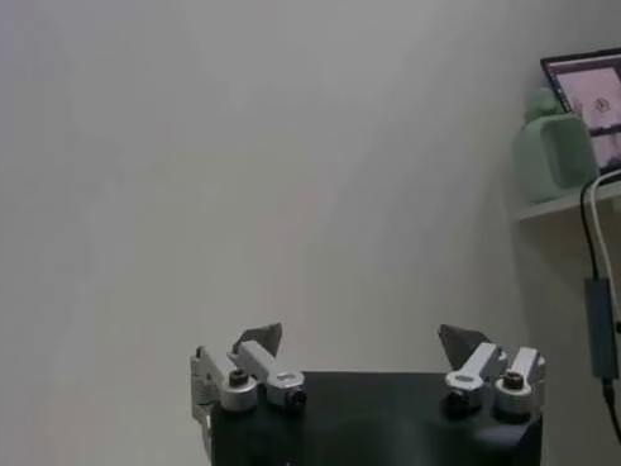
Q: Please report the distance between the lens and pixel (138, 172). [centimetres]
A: 60.6 centimetres
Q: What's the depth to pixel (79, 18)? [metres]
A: 0.629 metres
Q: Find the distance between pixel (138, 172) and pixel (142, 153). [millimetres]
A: 28 millimetres
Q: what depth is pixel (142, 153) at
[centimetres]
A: 61.1 centimetres
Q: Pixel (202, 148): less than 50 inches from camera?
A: yes
